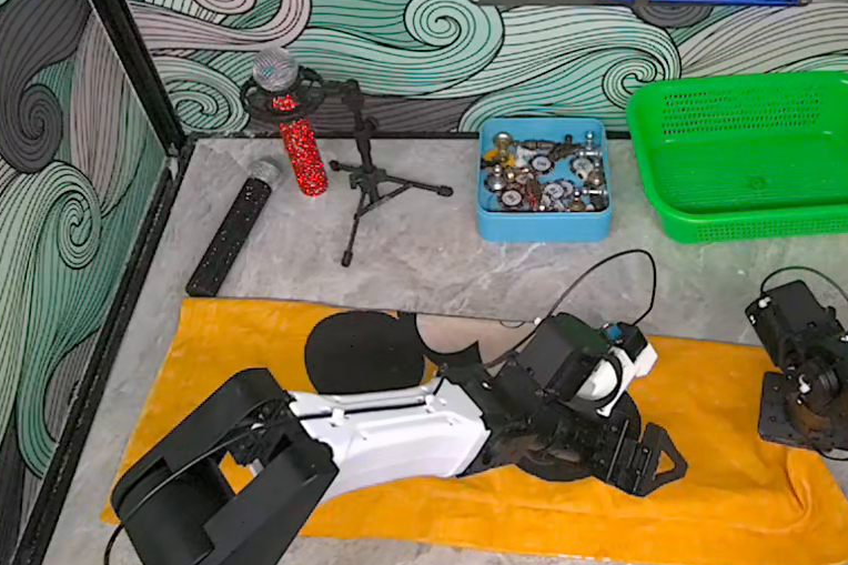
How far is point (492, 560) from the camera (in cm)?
84.1
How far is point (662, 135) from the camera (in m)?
1.220
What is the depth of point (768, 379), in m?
0.828
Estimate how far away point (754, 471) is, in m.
0.898
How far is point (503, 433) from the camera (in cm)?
64.7
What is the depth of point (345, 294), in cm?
105.6
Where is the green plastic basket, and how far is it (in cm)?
(821, 157), 120.5 cm
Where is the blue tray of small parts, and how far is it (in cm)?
(547, 180), 117.4 cm
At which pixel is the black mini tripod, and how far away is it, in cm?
(371, 183), 109.3 cm
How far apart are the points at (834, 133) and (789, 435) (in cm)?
56.7
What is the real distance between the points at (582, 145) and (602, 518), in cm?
54.8
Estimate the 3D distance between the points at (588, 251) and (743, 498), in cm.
37.3
